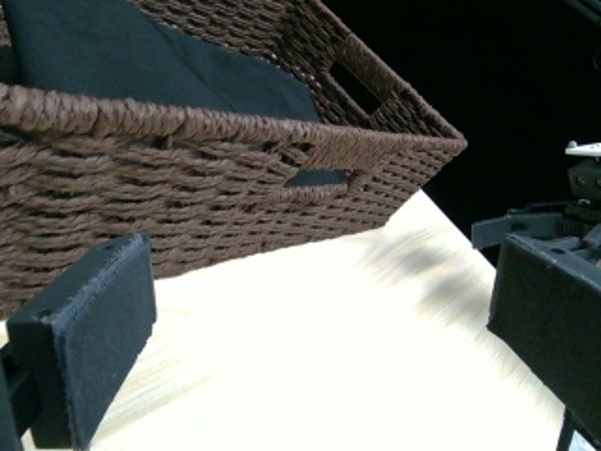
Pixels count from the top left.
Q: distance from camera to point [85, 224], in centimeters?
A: 15.6 centimeters.
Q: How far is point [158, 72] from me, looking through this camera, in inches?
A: 10.5 inches.
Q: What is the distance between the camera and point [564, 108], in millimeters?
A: 1176 millimeters.
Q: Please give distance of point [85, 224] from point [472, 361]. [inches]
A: 13.4 inches.
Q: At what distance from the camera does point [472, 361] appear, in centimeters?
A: 36.8 centimeters.
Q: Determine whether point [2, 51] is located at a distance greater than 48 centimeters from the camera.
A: Nope.
